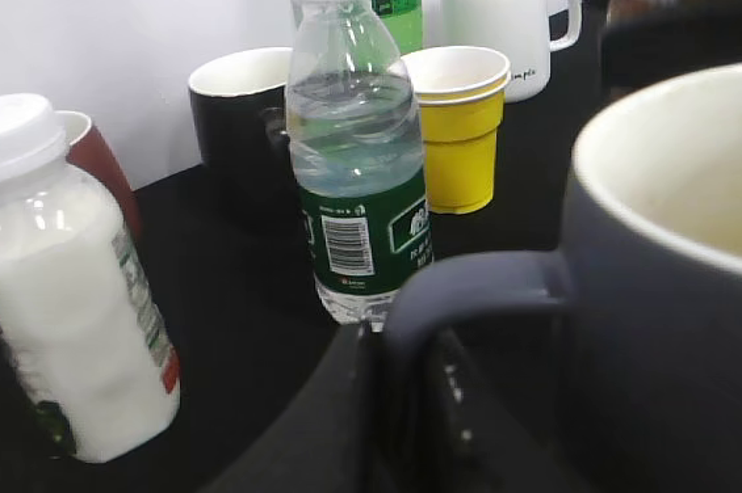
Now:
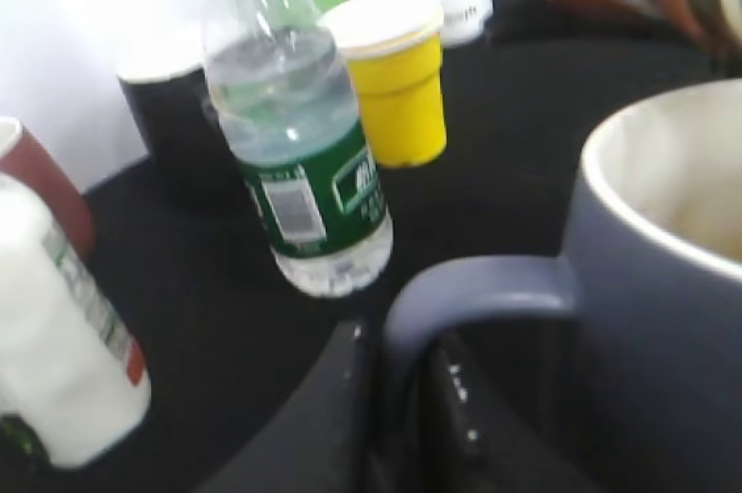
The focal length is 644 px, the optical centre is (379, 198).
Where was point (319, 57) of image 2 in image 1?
[397, 103]
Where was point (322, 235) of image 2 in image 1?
[370, 273]
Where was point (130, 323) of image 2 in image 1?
[166, 328]
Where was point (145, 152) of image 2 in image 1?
[200, 161]
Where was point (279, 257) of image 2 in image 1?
[319, 286]
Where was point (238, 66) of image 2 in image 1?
[319, 100]
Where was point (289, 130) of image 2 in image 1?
[357, 168]
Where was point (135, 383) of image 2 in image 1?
[168, 390]
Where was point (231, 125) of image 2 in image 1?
[301, 154]
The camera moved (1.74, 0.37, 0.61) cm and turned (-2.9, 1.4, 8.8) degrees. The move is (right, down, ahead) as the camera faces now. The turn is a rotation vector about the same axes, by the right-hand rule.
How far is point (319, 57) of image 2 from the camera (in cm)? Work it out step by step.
Same point in image 1: (397, 103)
Lens distortion: small
Without the rotation = (397, 103) rotated by (2.9, -1.4, -8.8) degrees = (364, 69)
Parallax in x = 364 - 319 = 45 px
Pixels from centre = 364 - 379 = -15 px
Depth = (focal length * move right - pixels from centre * move ahead) / parallax = (644 * 1.74 - (-15) * 0.61) / 45 = (1120.56 - (-9.15)) / 45 = 1129.71 / 45 = 25.1 cm
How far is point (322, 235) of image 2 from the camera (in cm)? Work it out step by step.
Same point in image 1: (370, 273)
Lens distortion: small
Without the rotation = (370, 273) rotated by (2.9, -1.4, -8.8) degrees = (363, 242)
Parallax in x = 363 - 322 = 41 px
Pixels from centre = 363 - 379 = -16 px
Depth = (focal length * move right - pixels from centre * move ahead) / parallax = (644 * 1.74 - (-16) * 0.61) / 41 = (1120.56 - (-9.76)) / 41 = 1130.32 / 41 = 27.6 cm
